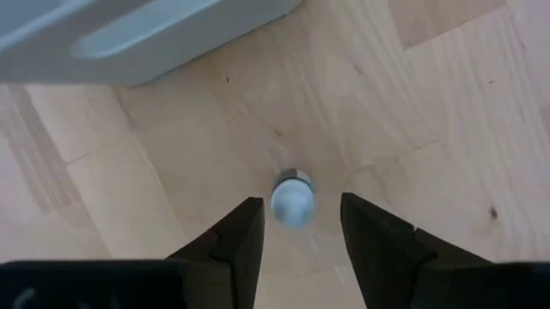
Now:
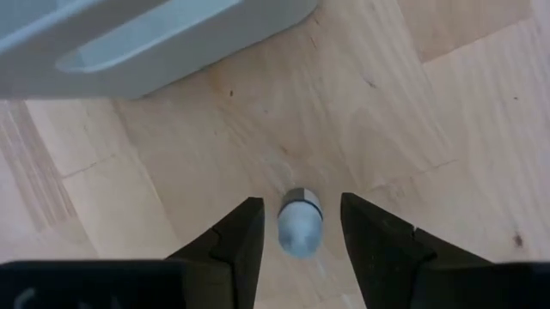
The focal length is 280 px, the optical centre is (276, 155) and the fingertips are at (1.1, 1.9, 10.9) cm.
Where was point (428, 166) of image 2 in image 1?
[412, 146]
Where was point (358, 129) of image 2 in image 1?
[347, 112]
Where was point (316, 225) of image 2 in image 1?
[308, 200]
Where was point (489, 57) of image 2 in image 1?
[466, 43]
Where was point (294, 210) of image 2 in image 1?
[288, 187]
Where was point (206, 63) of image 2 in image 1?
[204, 51]
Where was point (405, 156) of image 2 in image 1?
[390, 137]
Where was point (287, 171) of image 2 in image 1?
[281, 152]
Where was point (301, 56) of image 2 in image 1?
[293, 43]
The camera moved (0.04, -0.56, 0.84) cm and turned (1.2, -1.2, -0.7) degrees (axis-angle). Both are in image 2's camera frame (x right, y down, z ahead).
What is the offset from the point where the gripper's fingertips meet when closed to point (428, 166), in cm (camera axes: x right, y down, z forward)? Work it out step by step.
Match in image 1: (412, 146)
Lens distortion: small
With the camera's turn undone = (412, 146) rotated by (-1.2, 1.2, 0.7) degrees = (419, 154)
Disparity in y = 154 - 166 = -12 px
Pixels from centre = 154 - 155 = -1 px
Depth = (focal length * move down - pixels from centre * move ahead) / disparity = (280 * (-0.56) - (-1) * 0.84) / (-12) = (-156.8 - (-0.84)) / (-12) = -155.96 / (-12) = 13.0 cm
Right of the camera = (x - centre x) * depth / focal length = (428 - 276) * 13.0 / 280 = 7.1 cm
Down from the camera = (y - centre y) * depth / focal length = (166 - 155) * 13.0 / 280 = 0.5 cm
From the fingertips = (right, down, depth) - fingertips = (7.1, 0.5, 13.0) - (1.1, 1.9, 10.9) = (6.0, -1.4, 2.1) cm
If I closed now, would that point be between the fingertips? no
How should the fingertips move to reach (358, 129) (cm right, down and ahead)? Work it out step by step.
Match in image 1: (347, 112)
Lens distortion: small
With the camera's turn undone = (347, 112) rotated by (-1.2, 1.2, 0.7) degrees = (354, 119)
Disparity in y = 119 - 129 = -10 px
Pixels from centre = 119 - 155 = -36 px
Depth = (focal length * move down - pixels from centre * move ahead) / disparity = (280 * (-0.56) - (-36) * 0.84) / (-10) = (-156.8 - (-30.24)) / (-10) = -126.56 / (-10) = 12.7 cm
Right of the camera = (x - centre x) * depth / focal length = (358 - 276) * 12.7 / 280 = 3.7 cm
Down from the camera = (y - centre y) * depth / focal length = (129 - 155) * 12.7 / 280 = -1.2 cm
From the fingertips = (right, down, depth) - fingertips = (3.7, -1.2, 12.7) - (1.1, 1.9, 10.9) = (2.6, -3.1, 1.8) cm
If I closed now, would that point be between the fingertips? no
